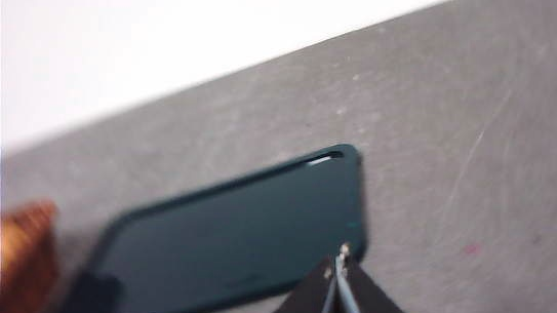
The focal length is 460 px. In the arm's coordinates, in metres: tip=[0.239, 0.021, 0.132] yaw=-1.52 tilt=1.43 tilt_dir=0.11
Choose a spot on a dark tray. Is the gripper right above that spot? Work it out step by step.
Dark tray: pixel (227, 242)
Going straight down, the gripper lands: below the image
Gap right in the image ≈ -0.134 m
Gap up in the image ≈ 0.204 m
Image right, in the arm's axes = (cos(yaw), sin(yaw)) = (cos(-1.52), sin(-1.52)) = (0.051, -0.999)
Image up, in the arm's axes = (-sin(yaw), cos(yaw)) = (0.999, 0.051)
Move = gap right × image right + gap up × image up = -0.134 × (0.051, -0.999) + 0.204 × (0.999, 0.051) = (0.197, 0.144) m
Goal = tip + move = (0.239, 0.021) + (0.197, 0.144) = (0.436, 0.165) m
Length of the move = √(0.197² + 0.144²) = 0.244 m
Lined up (within 0.02 m)? 0.244 ≥ 0.02, so no
